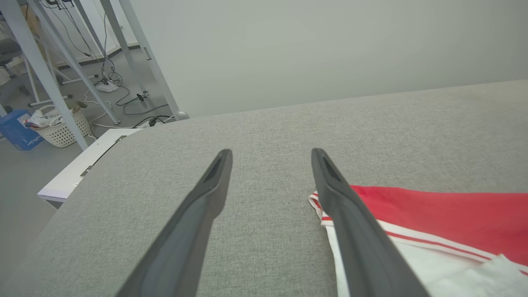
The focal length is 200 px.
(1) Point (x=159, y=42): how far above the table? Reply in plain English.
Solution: It's 10.6cm up.
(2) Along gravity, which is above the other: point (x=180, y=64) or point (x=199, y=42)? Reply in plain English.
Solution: It's point (x=199, y=42).
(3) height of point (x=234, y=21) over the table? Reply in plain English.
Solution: Its height is 12.2cm.
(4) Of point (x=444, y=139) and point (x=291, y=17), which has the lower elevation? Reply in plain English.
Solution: It's point (x=444, y=139).
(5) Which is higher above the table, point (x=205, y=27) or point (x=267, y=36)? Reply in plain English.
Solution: Point (x=205, y=27) is higher.
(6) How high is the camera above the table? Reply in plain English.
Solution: It's 20.5cm up.
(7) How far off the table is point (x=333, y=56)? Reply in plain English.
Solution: Its height is 0.0cm.
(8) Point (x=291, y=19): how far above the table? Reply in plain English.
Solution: Its height is 10.5cm.
